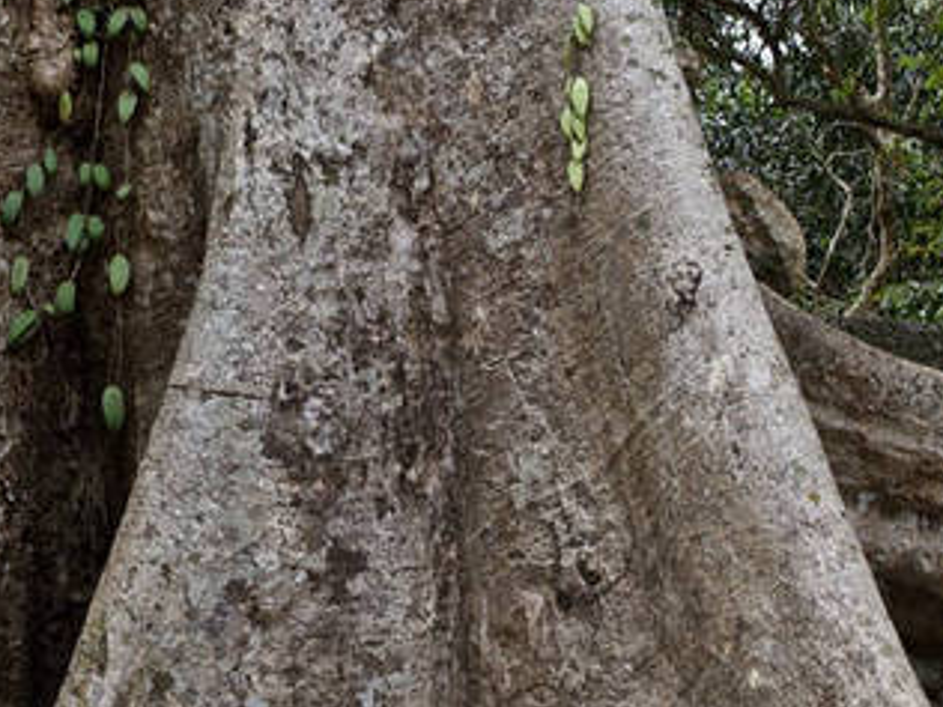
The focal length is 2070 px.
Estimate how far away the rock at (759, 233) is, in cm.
431.2
